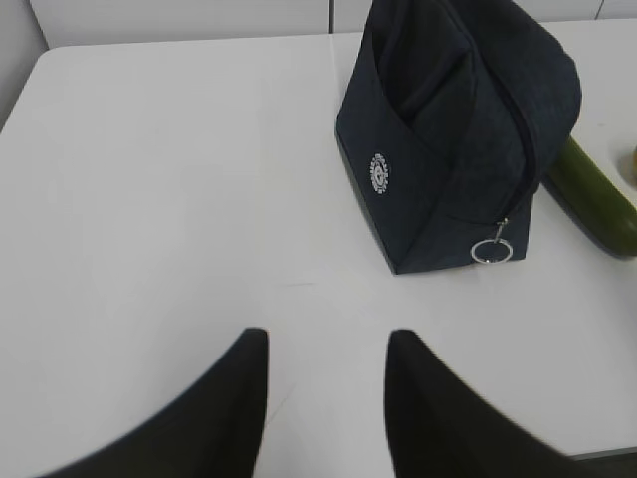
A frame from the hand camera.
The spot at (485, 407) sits 8.3cm from the camera.
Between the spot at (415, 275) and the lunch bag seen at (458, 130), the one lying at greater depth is the spot at (415, 275).
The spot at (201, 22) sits 59.6cm from the camera.
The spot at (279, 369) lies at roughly 32.7cm from the camera.
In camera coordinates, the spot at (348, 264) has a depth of 38.4cm.
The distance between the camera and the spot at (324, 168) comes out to 45.4cm.
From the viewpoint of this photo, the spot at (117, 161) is 44.9cm away.
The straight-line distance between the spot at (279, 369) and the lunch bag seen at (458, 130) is 19.2cm.
